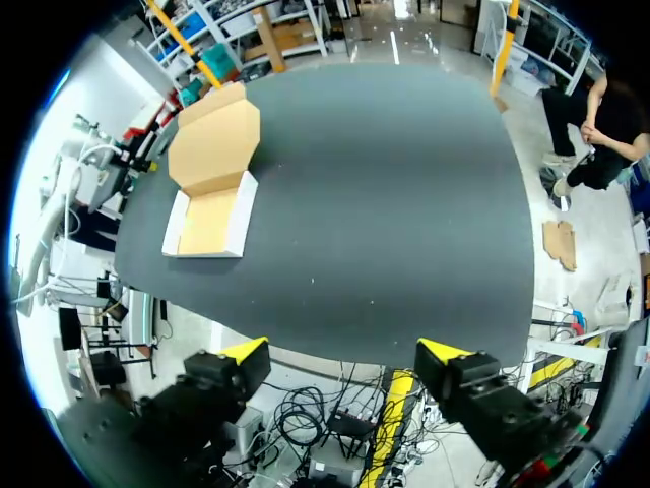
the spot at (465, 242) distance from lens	267 millimeters
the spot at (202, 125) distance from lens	288 millimeters
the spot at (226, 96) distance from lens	260 millimeters
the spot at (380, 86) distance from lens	365 millimeters
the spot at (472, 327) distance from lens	242 millimeters
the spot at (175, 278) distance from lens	354 millimeters
